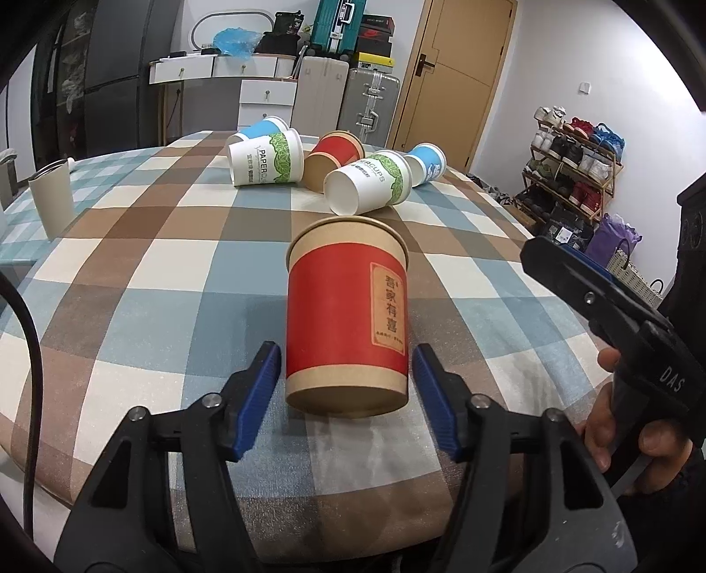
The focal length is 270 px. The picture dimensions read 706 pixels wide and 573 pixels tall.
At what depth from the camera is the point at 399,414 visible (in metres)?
0.16

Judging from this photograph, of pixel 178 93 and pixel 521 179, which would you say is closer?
pixel 178 93

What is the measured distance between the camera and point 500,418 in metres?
0.07

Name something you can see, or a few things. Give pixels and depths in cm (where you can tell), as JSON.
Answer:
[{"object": "checked tablecloth", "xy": [177, 273], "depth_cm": 20.2}, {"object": "grey tumbler", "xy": [51, 199]}]

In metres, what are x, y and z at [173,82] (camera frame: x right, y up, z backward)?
(-1.360, 1.551, -1.366)

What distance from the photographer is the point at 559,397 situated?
0.18 m

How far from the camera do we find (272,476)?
0.11 meters

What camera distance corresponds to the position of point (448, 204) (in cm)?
46.8

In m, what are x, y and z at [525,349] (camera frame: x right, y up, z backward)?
(0.177, -0.069, -0.221)

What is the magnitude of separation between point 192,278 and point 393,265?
0.556 ft

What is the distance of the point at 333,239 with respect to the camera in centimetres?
13.0

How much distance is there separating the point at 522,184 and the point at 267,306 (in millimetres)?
2750

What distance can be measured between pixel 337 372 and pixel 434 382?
0.04 metres

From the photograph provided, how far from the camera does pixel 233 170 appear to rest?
1.044 ft

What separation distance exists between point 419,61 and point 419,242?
258.5cm

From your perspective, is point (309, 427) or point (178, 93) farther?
point (178, 93)

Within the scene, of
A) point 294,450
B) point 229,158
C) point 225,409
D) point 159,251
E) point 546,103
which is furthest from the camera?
point 546,103

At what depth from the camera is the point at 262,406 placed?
0.09 m
